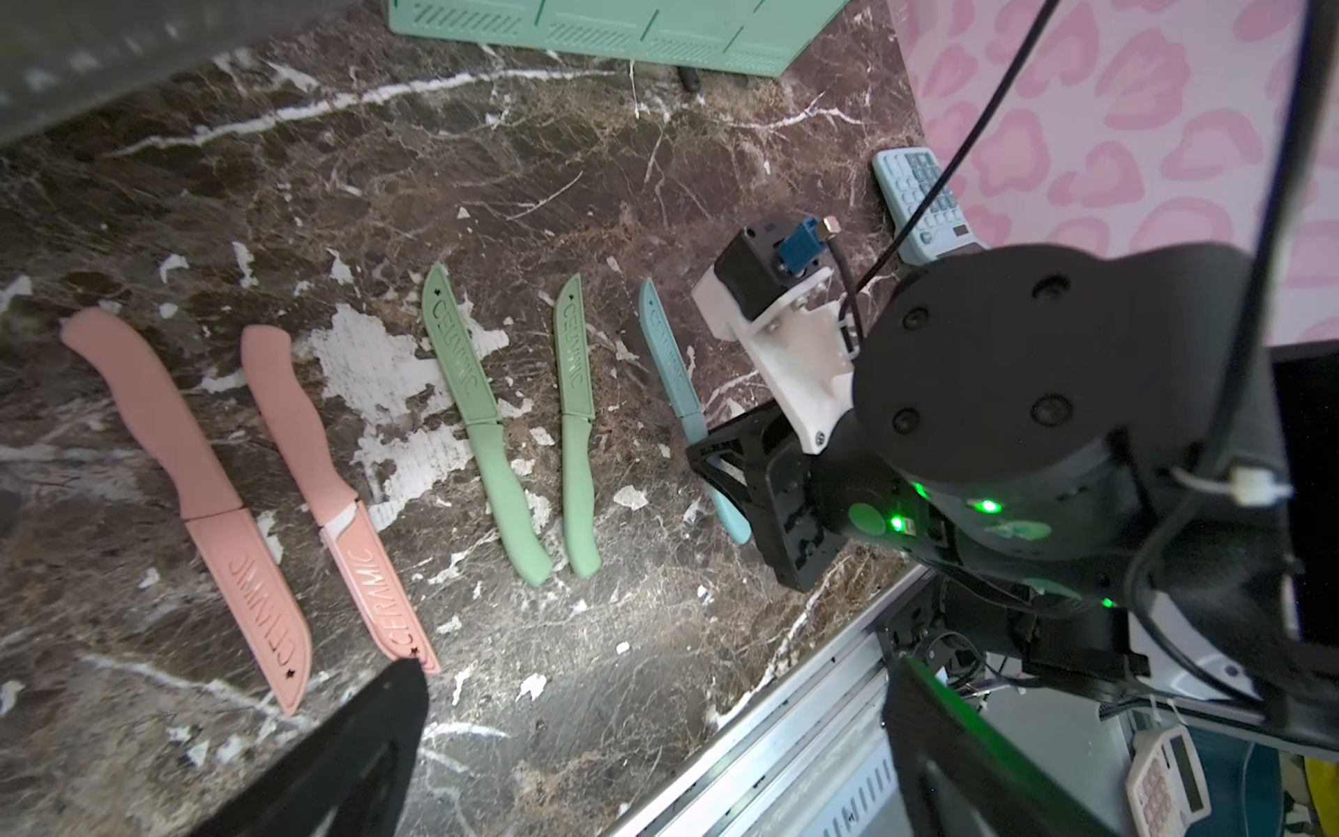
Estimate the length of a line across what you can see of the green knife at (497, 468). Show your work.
Real size ≈ 16.6 cm
Endpoints: (429, 274), (539, 585)
Size in the image = √((539 − 429)² + (585 − 274)²) = 330 px
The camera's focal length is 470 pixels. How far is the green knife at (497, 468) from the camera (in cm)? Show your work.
Distance from the camera = focal length × real size / size in the image = 470 × 16.6 / 330 = 23.6 cm
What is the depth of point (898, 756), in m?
0.090
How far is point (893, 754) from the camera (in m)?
0.093
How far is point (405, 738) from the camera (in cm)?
8.6
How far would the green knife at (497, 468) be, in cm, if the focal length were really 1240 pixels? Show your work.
Distance from the camera = focal length × real size / size in the image = 1240 × 16.6 / 330 = 62.4 cm
